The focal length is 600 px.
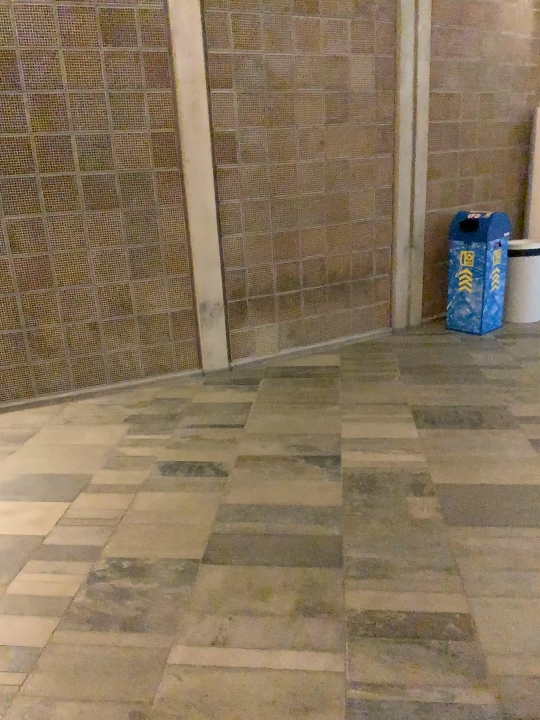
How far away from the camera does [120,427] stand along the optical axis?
3863 millimetres

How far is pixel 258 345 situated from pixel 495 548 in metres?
2.80

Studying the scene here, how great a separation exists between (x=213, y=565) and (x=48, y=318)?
7.99 ft

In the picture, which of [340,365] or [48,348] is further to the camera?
[340,365]

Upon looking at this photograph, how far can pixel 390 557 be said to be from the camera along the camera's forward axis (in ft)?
8.10

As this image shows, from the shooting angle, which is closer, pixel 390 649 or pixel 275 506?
pixel 390 649

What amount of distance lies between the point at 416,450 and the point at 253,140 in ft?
8.47

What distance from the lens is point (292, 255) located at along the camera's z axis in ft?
16.0

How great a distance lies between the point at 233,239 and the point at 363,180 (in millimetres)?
1270

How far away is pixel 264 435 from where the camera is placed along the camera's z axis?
11.9 ft

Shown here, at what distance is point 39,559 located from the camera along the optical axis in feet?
8.46

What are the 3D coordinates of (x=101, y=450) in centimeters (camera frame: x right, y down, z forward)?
(-101, 59, 358)

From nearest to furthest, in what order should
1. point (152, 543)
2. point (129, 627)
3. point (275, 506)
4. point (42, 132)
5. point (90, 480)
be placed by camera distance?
1. point (129, 627)
2. point (152, 543)
3. point (275, 506)
4. point (90, 480)
5. point (42, 132)

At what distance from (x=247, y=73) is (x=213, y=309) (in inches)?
68.4

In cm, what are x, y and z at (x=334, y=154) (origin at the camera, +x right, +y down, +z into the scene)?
(53, -160, 482)

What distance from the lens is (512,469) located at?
3.09m

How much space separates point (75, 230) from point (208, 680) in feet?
10.2

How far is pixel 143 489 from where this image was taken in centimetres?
311

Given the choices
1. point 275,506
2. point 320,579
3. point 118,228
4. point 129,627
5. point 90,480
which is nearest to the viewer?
point 129,627

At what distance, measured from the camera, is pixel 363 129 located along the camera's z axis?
16.0ft

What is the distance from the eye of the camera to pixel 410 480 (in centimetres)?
304

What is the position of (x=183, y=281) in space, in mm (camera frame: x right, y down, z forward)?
(-646, -532, 4477)

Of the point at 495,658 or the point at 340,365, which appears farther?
the point at 340,365
